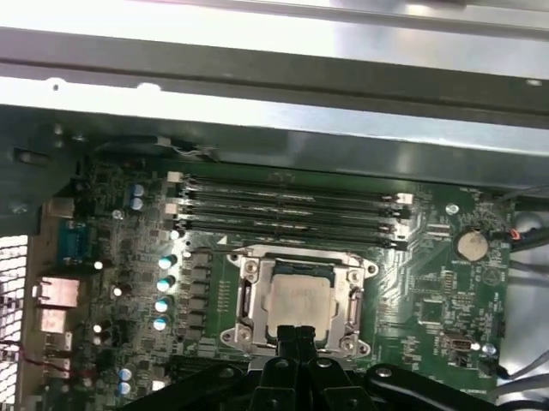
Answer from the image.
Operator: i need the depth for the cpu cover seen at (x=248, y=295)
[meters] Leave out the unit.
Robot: 0.23
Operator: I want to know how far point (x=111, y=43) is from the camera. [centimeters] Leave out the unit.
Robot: 8
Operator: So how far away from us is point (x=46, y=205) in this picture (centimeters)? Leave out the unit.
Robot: 21
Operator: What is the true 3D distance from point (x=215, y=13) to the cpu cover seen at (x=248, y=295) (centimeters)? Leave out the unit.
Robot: 21
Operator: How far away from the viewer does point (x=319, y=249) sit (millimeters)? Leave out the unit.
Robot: 231
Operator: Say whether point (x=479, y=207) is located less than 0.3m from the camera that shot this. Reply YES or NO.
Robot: YES.
